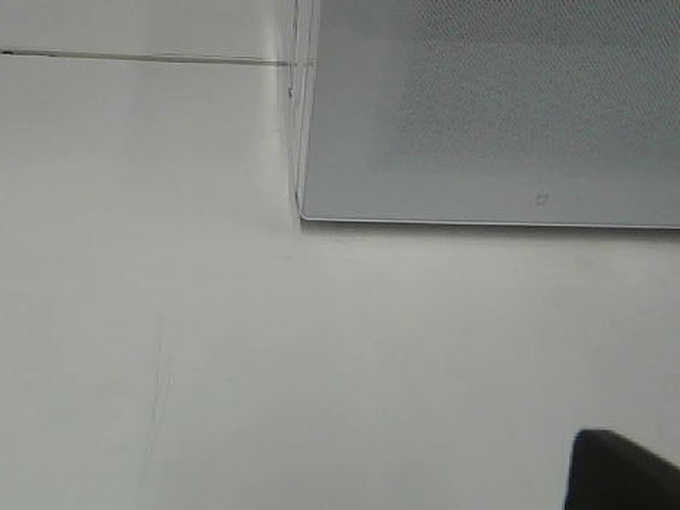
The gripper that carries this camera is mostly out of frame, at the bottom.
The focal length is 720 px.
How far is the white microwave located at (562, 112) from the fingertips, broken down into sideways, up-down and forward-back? Right by 18.3 centimetres, up by 3.1 centimetres, forward by 37.2 centimetres
